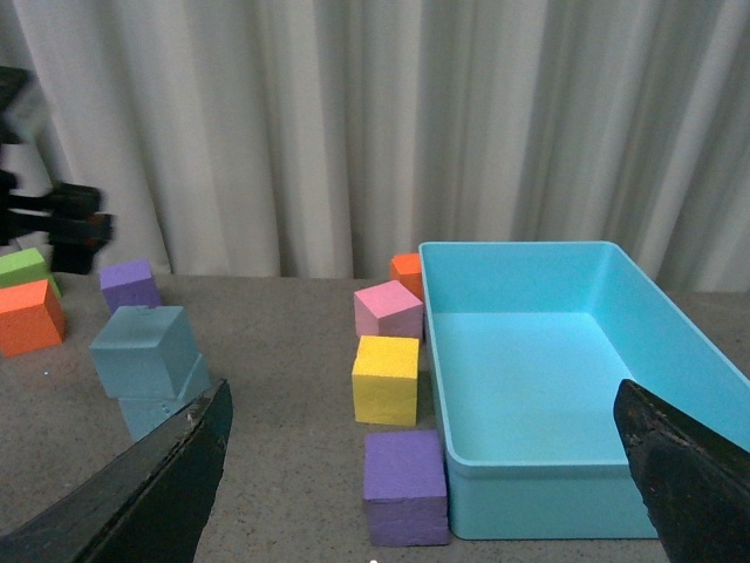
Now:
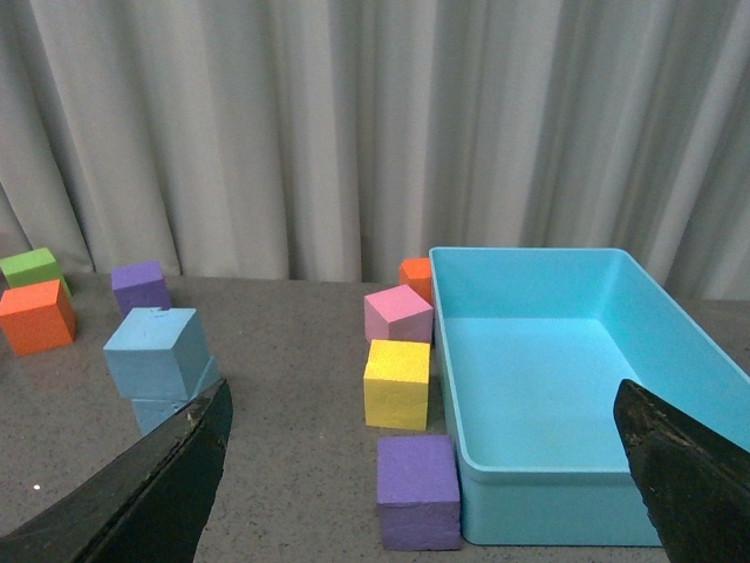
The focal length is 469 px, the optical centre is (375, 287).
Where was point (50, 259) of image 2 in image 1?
[39, 259]
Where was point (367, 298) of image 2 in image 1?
[357, 294]
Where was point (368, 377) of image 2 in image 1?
[356, 373]
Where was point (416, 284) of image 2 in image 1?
[406, 279]
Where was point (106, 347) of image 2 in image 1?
[91, 346]
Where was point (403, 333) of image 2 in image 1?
[393, 329]
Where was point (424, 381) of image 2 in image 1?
[413, 377]
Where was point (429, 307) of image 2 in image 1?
[419, 303]
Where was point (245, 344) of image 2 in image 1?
[235, 342]
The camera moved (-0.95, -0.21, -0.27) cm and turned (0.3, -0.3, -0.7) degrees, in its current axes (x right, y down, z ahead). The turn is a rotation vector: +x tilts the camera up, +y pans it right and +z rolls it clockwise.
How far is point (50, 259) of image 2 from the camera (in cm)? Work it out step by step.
Same point in image 1: (39, 259)
Lens distortion: small
Corrected for the turn = (39, 259) rotated by (-0.3, 0.3, 0.7) degrees = (43, 257)
Parallax in x = 43 - 50 = -7 px, too small to triangulate
Depth ≈ 64.9 cm
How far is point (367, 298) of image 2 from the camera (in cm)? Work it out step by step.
Same point in image 1: (357, 294)
Lens distortion: small
Corrected for the turn = (357, 294) rotated by (-0.3, 0.3, 0.7) degrees = (359, 296)
Parallax in x = 359 - 367 = -8 px, too small to triangulate
Depth ≈ 54.7 cm
